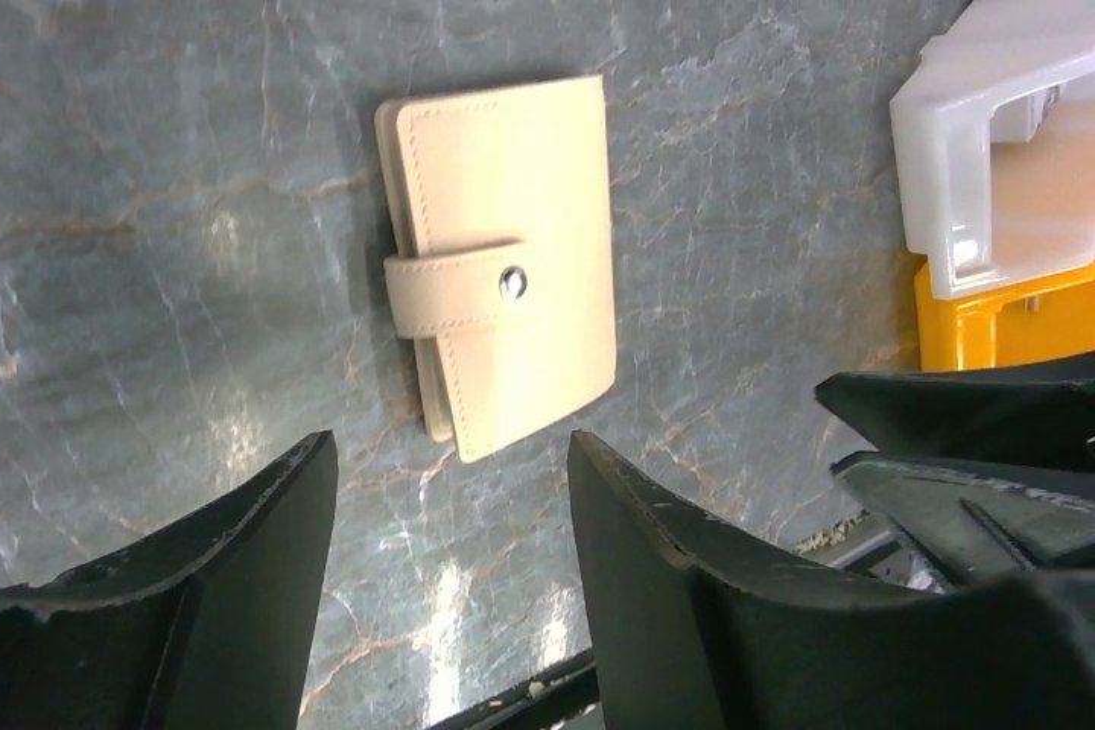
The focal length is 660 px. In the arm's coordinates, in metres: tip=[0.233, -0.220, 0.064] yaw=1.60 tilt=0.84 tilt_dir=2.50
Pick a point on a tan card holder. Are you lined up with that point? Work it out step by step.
Tan card holder: at (491, 155)
Spot straight below the gripper: (344, 389)
Gap right in the picture ≈ 0.037 m
Gap up in the picture ≈ 0.066 m
Picture right, in the arm's axes = (cos(yaw), sin(yaw)) = (cos(1.60), sin(1.60)) = (-0.029, 1.000)
Picture up, in the arm's axes = (-sin(yaw), cos(yaw)) = (-1.000, -0.029)
Move = gap right × picture right + gap up × picture up = 0.037 × (-0.029, 1.000) + 0.066 × (-1.000, -0.029) = (-0.067, 0.035) m
Target = tip + move = (0.233, -0.220) + (-0.067, 0.035) = (0.166, -0.185) m
Distance to move = √((-0.067)² + 0.035²) = 0.076 m
Lined up (within 0.02 m)? 0.076 ≥ 0.02, so no
